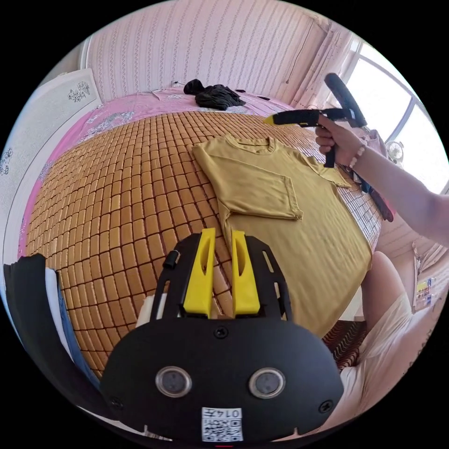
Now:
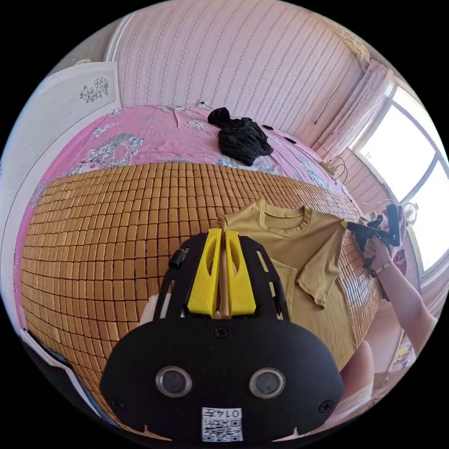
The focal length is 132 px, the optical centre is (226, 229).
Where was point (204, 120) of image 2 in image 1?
[181, 93]
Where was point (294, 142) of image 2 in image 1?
[268, 99]
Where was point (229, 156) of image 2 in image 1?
[206, 107]
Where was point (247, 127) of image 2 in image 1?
[218, 88]
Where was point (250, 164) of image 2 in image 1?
[225, 109]
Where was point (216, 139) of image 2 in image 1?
[194, 100]
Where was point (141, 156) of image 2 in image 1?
[135, 118]
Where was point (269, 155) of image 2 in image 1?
[242, 105]
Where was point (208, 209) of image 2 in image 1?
[194, 128]
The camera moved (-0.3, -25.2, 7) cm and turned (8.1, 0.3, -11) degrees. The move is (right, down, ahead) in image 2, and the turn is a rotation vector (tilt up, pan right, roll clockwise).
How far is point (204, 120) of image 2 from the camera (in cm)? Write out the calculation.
In image 1: (181, 93)
Lens distortion: too large to triangulate
Depth ≈ 73.1 cm
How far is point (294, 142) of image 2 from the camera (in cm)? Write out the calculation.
In image 1: (268, 99)
Lens distortion: too large to triangulate
Depth ≈ 103.8 cm
